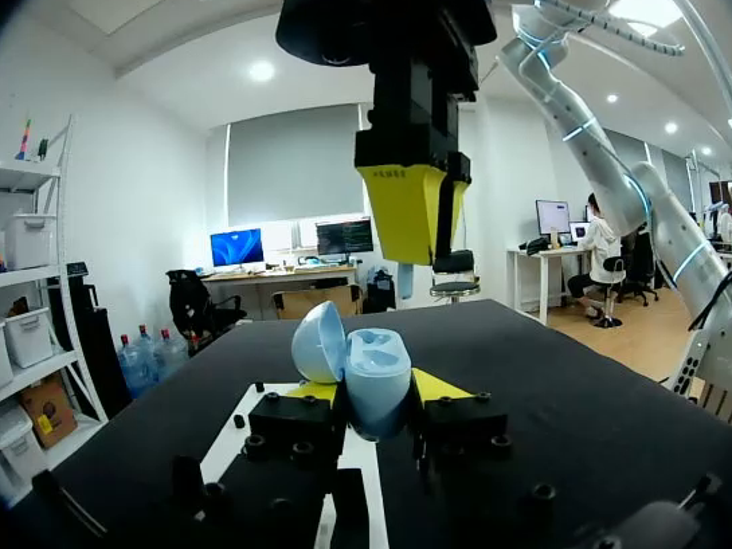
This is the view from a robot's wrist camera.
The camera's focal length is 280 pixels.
Is the spot at pixel x=380, y=168 or the spot at pixel x=558, y=152 the nearer one? Tell me briefly.
Closer: the spot at pixel x=380, y=168

In this picture, how far from the camera is the spot at pixel x=310, y=273, in m? Tell me briefly.
Roughly 2.24 meters from the viewpoint.

Can you tell how far the spot at pixel x=320, y=301 is from the camera, in m? Tell me briefly.
Roughly 1.50 meters.

Is the spot at pixel x=544, y=309 more in the foreground than the spot at pixel x=500, y=212?
yes

Along the viewing direction, how far away is the spot at pixel x=421, y=106, in m? Tell me briefly.
The camera is 0.08 meters from the spot at pixel x=421, y=106.

What's the length of the vector from the spot at pixel x=310, y=273 to the spot at pixel x=320, y=301, in m? Tell me briefly.
Roughly 0.78 meters in a straight line.

How much is the distance from the spot at pixel x=421, y=106 to the spot at pixel x=558, y=152, in m? Tell me briefly.
Straight line: 3.64 meters.

